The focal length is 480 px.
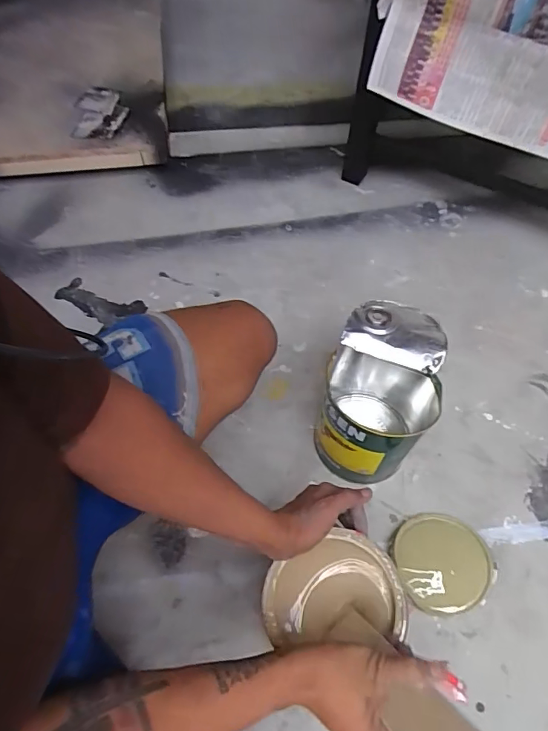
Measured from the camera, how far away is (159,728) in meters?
0.39

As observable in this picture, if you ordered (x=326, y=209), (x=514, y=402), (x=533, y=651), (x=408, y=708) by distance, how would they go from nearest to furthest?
(x=408, y=708)
(x=533, y=651)
(x=514, y=402)
(x=326, y=209)

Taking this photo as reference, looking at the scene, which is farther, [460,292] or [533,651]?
[460,292]

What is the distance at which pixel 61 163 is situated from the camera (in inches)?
42.06

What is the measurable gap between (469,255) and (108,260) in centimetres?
79.6

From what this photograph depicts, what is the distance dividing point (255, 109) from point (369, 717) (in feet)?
4.35

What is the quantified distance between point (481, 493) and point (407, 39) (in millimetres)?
793

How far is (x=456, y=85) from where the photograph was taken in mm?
853

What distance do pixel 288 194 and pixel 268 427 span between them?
608 mm

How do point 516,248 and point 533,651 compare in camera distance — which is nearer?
point 533,651

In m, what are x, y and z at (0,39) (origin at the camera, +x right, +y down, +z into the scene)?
(-0.723, -0.860, 1.260)

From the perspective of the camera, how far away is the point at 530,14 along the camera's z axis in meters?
0.76

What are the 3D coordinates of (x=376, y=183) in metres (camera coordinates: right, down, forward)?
(0.250, -0.443, 1.164)

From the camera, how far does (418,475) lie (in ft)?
2.71

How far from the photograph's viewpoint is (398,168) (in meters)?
1.15

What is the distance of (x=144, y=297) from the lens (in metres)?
0.98

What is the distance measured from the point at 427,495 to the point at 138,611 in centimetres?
49.4

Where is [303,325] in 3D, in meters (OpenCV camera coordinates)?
(0.061, -0.081, 0.967)

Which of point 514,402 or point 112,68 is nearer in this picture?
point 514,402

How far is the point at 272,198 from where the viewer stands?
3.761 feet

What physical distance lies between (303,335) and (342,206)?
1.248ft

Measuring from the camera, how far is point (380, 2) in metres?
0.83

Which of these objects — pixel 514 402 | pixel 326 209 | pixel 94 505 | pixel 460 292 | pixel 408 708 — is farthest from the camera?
pixel 326 209
